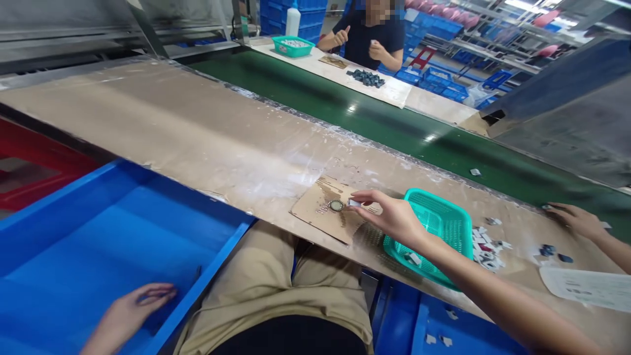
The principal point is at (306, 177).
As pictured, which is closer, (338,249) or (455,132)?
(338,249)

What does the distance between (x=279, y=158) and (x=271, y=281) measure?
1.191ft

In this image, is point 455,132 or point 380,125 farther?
point 455,132

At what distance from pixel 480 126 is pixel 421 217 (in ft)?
2.765

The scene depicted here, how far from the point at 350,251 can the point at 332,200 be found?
134 mm

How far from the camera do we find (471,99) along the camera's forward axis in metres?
2.595

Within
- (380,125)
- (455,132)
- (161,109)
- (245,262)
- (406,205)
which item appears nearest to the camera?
(406,205)

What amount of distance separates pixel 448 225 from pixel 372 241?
0.202 metres

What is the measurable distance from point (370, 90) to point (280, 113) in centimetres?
52.5

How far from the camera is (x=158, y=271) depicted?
0.419m

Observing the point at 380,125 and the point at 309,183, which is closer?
the point at 309,183

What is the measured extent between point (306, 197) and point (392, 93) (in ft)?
2.742

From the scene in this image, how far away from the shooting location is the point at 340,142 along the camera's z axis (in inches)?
18.72

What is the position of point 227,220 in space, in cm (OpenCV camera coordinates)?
(-23.3, 16.9, 46.0)

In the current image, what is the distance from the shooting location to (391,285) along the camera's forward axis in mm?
453

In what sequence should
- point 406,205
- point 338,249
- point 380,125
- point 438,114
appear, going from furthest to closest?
point 438,114 → point 380,125 → point 338,249 → point 406,205

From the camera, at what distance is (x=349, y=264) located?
16.36 inches

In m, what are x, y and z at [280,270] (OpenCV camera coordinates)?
(-0.061, 0.279, 0.356)

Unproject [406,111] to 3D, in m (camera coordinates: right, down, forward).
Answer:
(0.437, -0.382, 0.689)

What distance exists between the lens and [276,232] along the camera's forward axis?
38.7 cm

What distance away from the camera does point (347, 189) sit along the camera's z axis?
0.377m

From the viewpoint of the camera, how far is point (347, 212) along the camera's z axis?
336 mm

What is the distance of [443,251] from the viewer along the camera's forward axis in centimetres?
21.7
